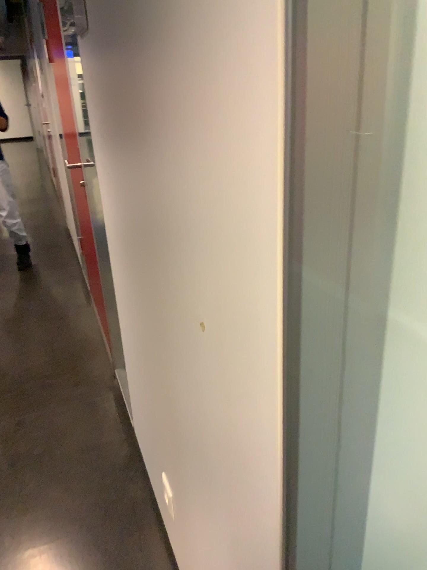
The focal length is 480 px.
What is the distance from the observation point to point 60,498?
1719 millimetres

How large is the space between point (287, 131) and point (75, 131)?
69.2 inches

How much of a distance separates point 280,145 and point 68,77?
5.73 ft

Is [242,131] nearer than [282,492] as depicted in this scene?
Yes

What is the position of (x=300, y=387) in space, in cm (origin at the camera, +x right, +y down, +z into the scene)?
(7, 9, 41)

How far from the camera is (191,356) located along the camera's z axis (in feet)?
2.40

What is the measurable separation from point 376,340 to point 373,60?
0.22m

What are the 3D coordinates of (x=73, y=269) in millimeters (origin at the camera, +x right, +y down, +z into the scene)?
(-1139, -76, 3895)

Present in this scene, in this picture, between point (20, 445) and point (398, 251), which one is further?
point (20, 445)

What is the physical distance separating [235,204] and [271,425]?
0.21 metres

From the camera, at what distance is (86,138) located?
1.95 meters

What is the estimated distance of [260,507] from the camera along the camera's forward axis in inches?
21.4

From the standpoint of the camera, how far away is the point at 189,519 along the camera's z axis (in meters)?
1.04

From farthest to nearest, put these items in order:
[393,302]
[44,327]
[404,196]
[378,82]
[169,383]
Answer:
1. [44,327]
2. [169,383]
3. [393,302]
4. [404,196]
5. [378,82]

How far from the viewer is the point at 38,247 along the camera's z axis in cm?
441

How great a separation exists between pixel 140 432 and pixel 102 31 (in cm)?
120

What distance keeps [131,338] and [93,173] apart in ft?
3.49

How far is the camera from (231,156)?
443 millimetres

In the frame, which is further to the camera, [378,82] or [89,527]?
[89,527]

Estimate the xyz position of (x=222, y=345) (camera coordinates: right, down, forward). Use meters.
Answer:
(0.01, 0.08, 0.57)

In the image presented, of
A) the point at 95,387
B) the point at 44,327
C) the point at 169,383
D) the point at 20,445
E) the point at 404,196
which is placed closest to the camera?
the point at 404,196

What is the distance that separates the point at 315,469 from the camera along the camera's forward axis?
0.44 meters

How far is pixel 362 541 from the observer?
495 millimetres
